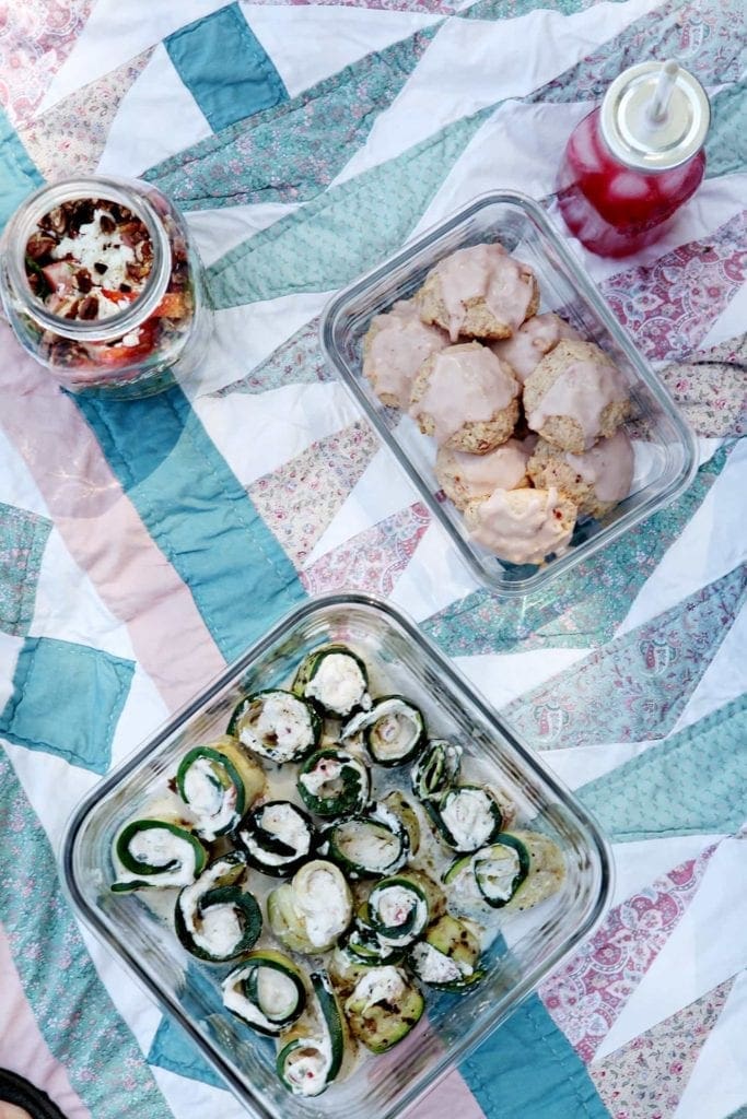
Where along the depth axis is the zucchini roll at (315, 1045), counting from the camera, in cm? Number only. 94.3
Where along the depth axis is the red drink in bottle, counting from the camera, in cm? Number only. 94.3
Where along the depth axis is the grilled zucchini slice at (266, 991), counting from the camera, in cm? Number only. 95.2
